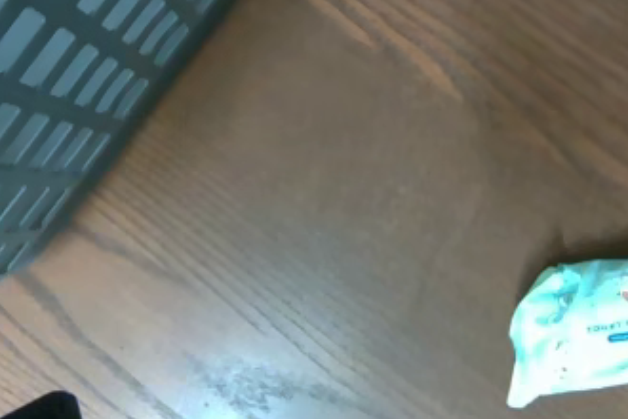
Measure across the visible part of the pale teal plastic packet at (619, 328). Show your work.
Real span ≈ 6.5 cm
Opposite edges: (612, 262), (626, 381)
Span in the image = √((626 - 612)² + (381 - 262)²) = 120 px
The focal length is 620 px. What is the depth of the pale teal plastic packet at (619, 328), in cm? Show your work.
Distance = focal length × real span / span in the image = 620 × 6.5 / 120 = 33.6 cm
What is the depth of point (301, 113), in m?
0.377
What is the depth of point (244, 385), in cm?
37.0
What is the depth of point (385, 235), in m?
0.370
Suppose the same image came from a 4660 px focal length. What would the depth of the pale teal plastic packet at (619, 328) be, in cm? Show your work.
Distance = focal length × real span / span in the image = 4660 × 6.5 / 120 = 252.4 cm
